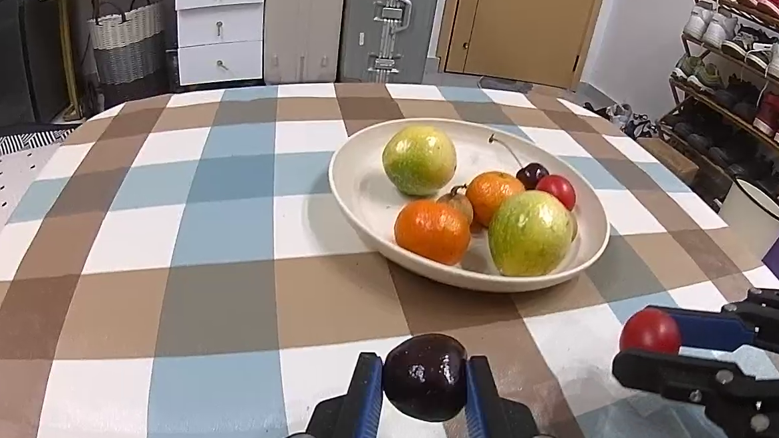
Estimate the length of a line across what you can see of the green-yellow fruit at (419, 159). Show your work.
Real size ≈ 6.2 cm
Edge pixels: (392, 183), (447, 136)
Size in the image = √((447 - 392)² + (183 - 136)²) = 72 px
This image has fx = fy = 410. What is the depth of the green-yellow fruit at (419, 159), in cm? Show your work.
Depth = focal length × real size / size in the image = 410 × 6.2 / 72 = 35.3 cm
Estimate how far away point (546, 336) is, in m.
0.277
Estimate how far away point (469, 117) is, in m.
0.546
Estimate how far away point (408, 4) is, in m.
1.580
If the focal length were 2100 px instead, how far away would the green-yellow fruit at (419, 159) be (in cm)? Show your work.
Depth = focal length × real size / size in the image = 2100 × 6.2 / 72 = 180.8 cm
